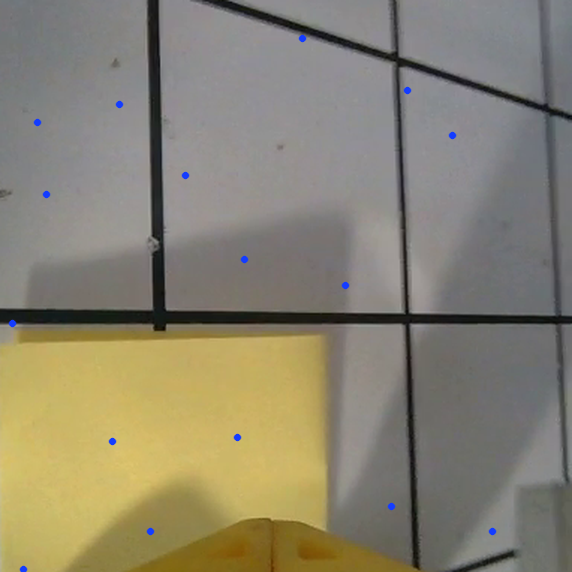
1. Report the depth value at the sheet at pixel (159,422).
About 16.9 centimeters from the camera.
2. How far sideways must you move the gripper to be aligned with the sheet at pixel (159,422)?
Approximately 3.0 centimeters left.
